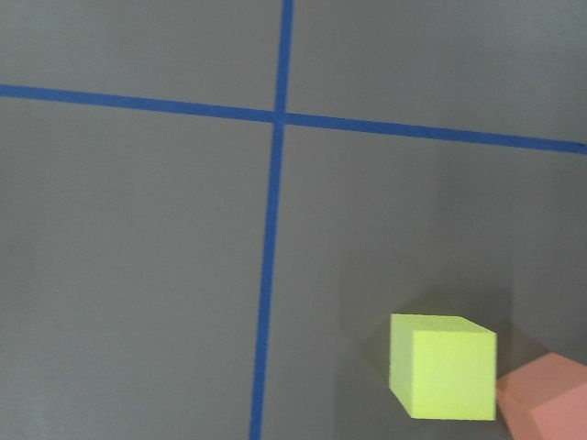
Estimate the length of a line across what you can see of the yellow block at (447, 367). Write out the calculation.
Real size ~ 8.5 cm
Opposite edges: (389, 366), (496, 368)
Apparent size = sqrt((496 - 389)**2 + (368 - 366)**2) = 107 px
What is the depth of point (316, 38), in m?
0.366
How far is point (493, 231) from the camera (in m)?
0.362
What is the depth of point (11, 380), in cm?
35.8
